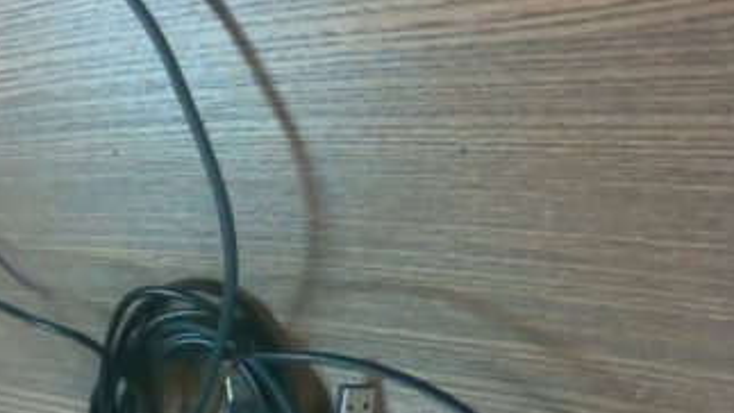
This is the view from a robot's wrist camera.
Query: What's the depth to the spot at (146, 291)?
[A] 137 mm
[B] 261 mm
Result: [B]
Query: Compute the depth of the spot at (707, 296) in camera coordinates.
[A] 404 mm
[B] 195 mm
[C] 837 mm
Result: [B]
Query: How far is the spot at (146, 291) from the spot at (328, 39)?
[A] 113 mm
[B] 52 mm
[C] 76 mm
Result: [A]
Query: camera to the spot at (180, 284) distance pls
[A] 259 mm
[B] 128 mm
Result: [A]
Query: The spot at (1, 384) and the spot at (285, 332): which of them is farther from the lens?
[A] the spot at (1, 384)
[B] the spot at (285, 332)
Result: [A]
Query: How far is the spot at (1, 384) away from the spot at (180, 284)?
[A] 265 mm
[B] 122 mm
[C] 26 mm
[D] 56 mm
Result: [B]
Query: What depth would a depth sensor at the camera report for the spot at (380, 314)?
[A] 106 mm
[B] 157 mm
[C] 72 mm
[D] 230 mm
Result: [D]
